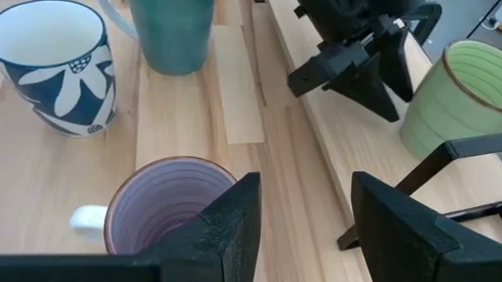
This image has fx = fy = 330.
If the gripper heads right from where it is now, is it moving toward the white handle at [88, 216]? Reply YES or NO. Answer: NO.
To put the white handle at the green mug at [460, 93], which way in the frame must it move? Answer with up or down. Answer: Up.
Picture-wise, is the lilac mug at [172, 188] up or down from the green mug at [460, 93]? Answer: Down.
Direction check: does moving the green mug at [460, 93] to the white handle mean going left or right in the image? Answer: Left.
